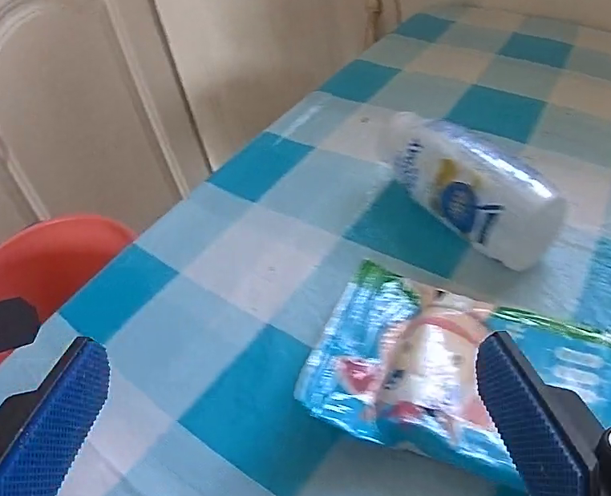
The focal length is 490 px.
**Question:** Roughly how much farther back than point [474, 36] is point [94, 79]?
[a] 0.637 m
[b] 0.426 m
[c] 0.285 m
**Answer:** [c]

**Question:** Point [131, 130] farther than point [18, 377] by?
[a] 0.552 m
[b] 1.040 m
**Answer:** [a]

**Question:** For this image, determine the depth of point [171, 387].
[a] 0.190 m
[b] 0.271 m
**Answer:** [a]

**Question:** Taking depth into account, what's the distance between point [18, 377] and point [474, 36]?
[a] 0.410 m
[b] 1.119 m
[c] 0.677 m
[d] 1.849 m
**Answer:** [a]

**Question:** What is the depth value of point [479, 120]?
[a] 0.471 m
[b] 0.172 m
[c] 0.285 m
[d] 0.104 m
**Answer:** [c]

